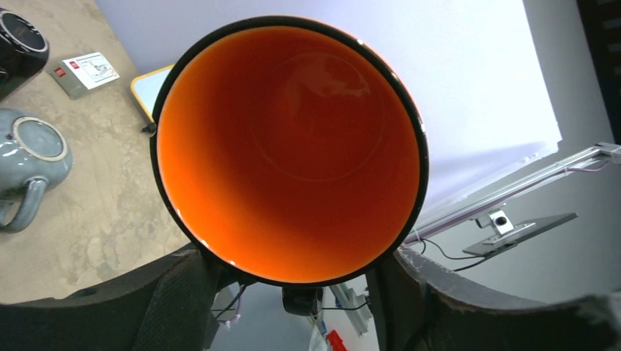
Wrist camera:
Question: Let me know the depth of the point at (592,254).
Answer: 266.6 cm

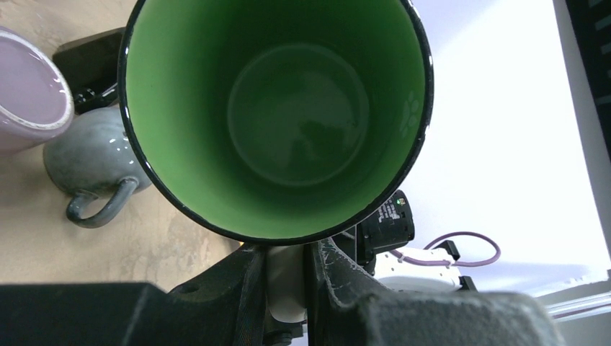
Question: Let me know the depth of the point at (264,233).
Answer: 10.4 cm

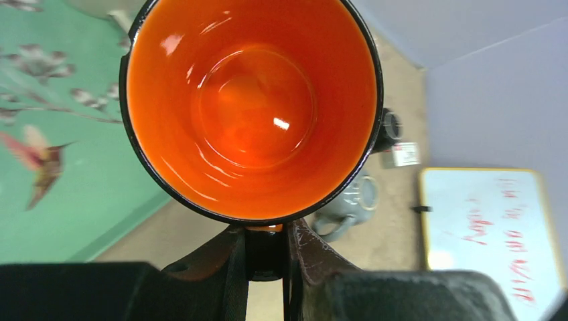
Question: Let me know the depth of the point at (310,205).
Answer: 10.4 cm

